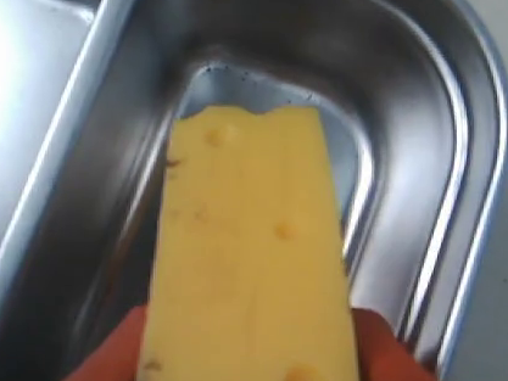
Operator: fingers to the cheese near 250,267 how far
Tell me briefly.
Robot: roughly 1.1 inches
